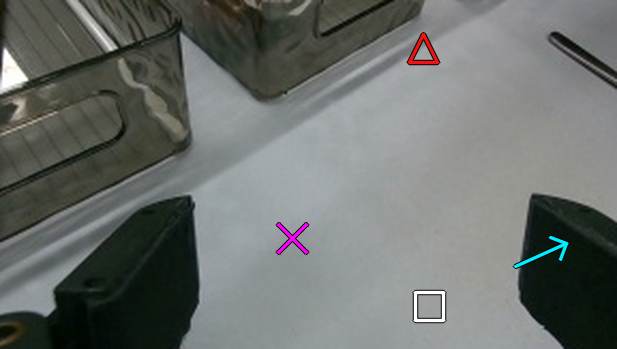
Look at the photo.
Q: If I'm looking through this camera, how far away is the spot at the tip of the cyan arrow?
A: ~8.3 centimeters.
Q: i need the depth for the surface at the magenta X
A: ~22.6 centimeters.
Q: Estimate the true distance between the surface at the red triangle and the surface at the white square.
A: ~18.2 centimeters.
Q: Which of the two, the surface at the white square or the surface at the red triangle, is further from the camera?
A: The surface at the red triangle.
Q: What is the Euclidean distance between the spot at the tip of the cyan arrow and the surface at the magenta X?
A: ~15.5 centimeters.
